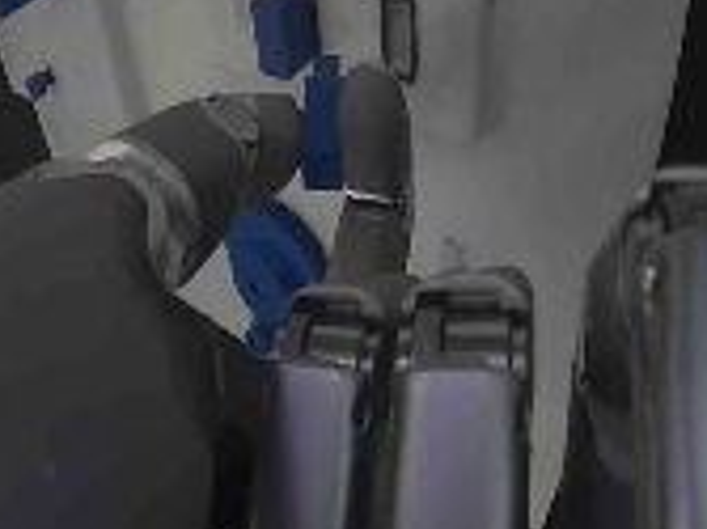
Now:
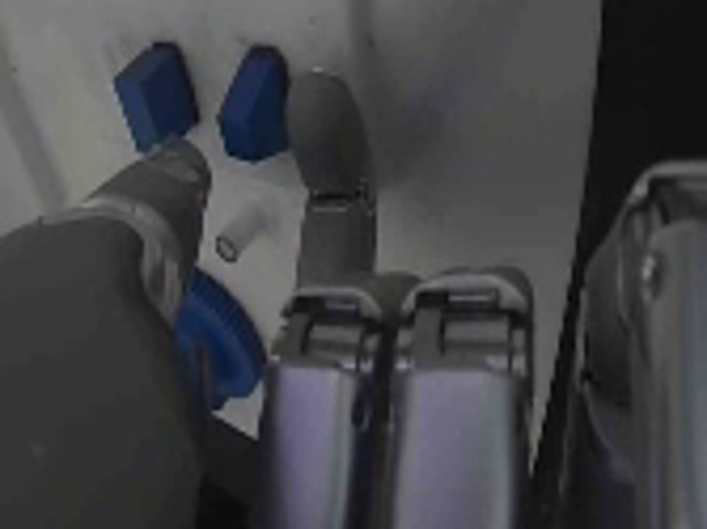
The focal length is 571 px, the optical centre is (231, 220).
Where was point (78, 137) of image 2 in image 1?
[178, 65]
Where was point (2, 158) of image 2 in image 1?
[94, 78]
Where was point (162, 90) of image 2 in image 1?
[296, 18]
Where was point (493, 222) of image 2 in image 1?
[578, 175]
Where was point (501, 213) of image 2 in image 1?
[587, 168]
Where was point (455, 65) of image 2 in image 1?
[563, 28]
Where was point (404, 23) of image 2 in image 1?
out of view
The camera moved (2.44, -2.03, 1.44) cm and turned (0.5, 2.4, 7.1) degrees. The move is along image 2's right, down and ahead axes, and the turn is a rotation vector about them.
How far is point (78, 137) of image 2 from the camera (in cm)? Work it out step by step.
Same point in image 1: (178, 65)
Lens distortion: too large to triangulate
Depth by eye ≈ 22.7 cm
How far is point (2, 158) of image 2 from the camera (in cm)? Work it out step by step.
Same point in image 1: (94, 78)
Lens distortion: too large to triangulate
Depth by eye ≈ 25.8 cm
